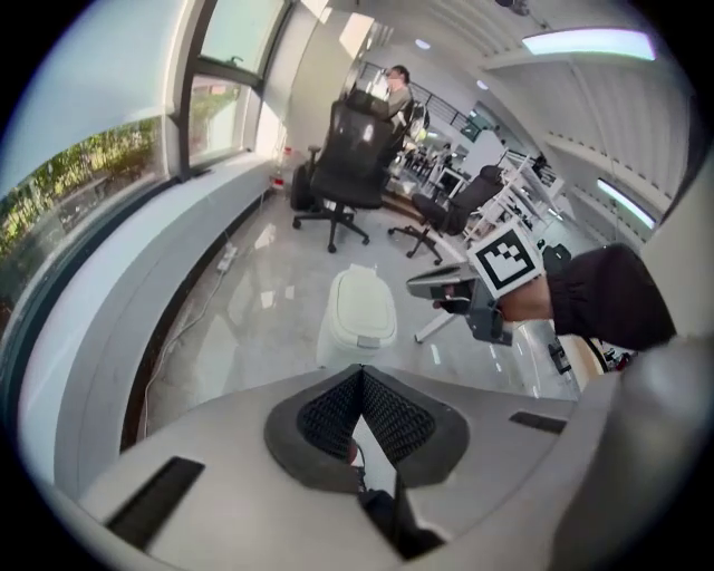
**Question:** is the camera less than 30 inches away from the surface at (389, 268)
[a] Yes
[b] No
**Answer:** [b] No

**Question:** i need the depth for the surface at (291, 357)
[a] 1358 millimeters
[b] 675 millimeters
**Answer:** [b] 675 millimeters

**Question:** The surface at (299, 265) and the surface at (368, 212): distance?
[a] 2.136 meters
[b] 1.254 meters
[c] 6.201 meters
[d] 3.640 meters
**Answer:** [b] 1.254 meters

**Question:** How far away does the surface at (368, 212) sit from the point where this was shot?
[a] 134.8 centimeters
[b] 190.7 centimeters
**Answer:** [b] 190.7 centimeters

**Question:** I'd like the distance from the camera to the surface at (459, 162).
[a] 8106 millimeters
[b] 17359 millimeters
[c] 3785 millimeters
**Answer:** [c] 3785 millimeters

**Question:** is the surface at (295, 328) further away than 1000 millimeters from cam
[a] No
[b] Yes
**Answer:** [a] No

